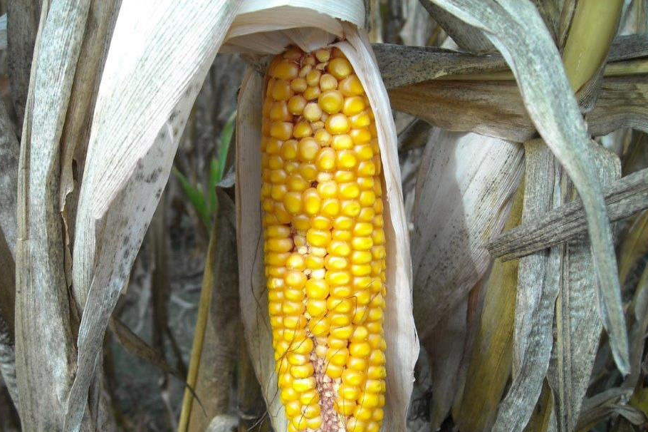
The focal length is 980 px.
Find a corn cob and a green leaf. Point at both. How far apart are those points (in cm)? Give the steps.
Corn cob: at (323, 266), depth ≈ 39.7 cm
Green leaf: at (194, 198), depth ≈ 74.3 cm
Gap across the image ≈ 10.1 cm
Depth gap = 74.3 − 39.7 = 34.6 cm
Distance = √(gap across the image² + depth gap²) = √(10.1² + 34.6²) = 36.0 cm
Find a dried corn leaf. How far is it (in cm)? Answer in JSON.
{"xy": [575, 336], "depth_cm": 43.2}
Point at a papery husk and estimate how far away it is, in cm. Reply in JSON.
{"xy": [458, 215], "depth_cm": 45.5}
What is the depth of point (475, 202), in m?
0.45
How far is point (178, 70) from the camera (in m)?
0.36
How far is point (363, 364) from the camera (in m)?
0.40
